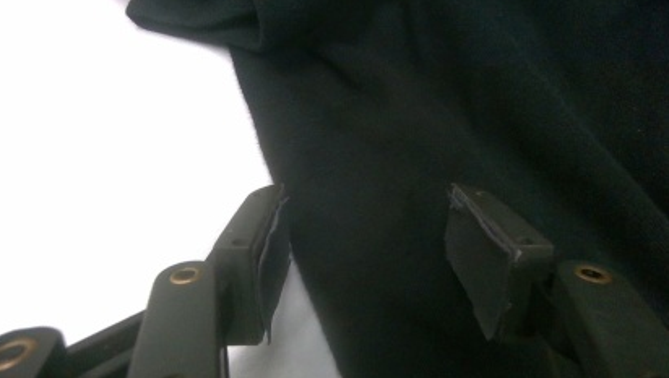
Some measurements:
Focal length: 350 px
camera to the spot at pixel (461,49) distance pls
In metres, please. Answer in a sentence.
Looking through the camera, the spot at pixel (461,49) is about 0.144 m away.
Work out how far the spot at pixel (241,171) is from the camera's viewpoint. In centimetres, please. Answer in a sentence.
The range from the camera to the spot at pixel (241,171) is 12.9 cm.
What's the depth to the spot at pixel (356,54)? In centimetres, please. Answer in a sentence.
The camera sees the spot at pixel (356,54) at a depth of 15.1 cm.
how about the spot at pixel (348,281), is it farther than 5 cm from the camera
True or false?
true
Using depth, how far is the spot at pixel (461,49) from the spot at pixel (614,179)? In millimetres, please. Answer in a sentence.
The spot at pixel (614,179) lies at a distance from the spot at pixel (461,49) of about 73 mm.
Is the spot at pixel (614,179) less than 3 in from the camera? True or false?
false
